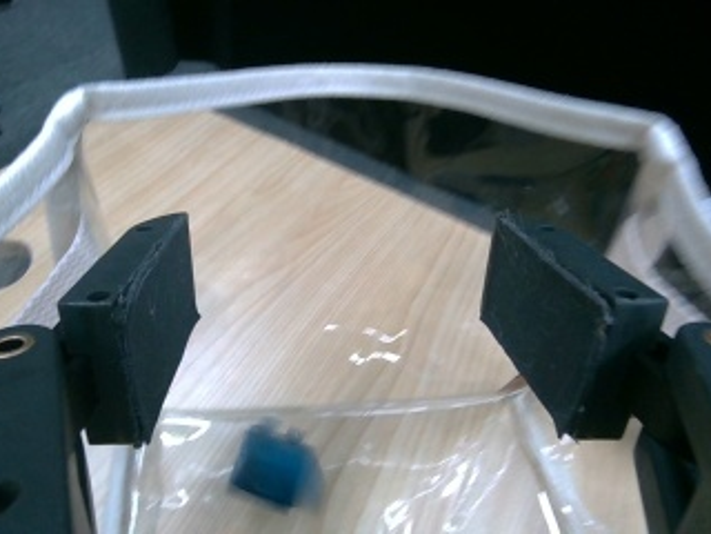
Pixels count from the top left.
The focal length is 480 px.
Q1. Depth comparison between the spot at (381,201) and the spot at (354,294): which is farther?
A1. the spot at (381,201)

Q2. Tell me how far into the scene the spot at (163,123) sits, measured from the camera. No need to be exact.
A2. 46 cm

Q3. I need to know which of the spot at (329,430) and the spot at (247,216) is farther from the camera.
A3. the spot at (247,216)

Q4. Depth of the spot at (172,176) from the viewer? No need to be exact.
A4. 41 cm

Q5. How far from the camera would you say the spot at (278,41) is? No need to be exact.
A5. 123 cm

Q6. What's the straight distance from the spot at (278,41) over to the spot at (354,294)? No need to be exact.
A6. 109 cm

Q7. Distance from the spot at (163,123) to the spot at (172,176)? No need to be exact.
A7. 8 cm

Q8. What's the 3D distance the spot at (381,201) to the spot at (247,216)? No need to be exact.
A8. 12 cm

